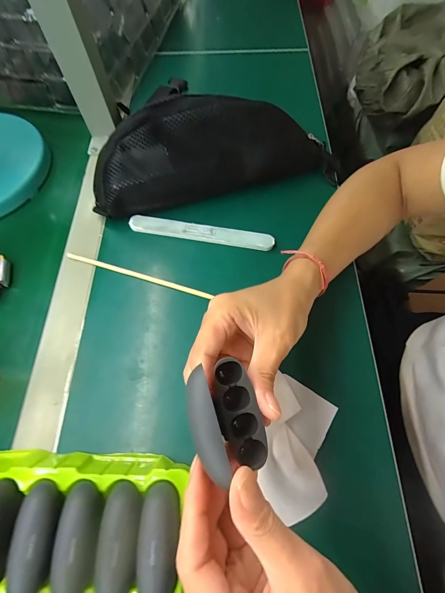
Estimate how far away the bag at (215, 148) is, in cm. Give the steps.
Endpoints: (94, 199), (332, 156)
Physical span: about 28.3 cm
Apparent span = sqrt((332 - 94)^2 + (199 - 156)^2) = 242 px
Focal length: about 280 px
Distance from the camera = focal length * physical span / apparent span = 280 * 28.3 / 242 = 32.7 cm
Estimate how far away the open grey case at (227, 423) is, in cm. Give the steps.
Endpoints: (194, 368), (228, 488)
Physical span: about 7.2 cm
Apparent span = sqrt((228 - 194)^2 + (488 - 368)^2) = 125 px
Distance from the camera = focal length * physical span / apparent span = 280 * 7.2 / 125 = 16.1 cm
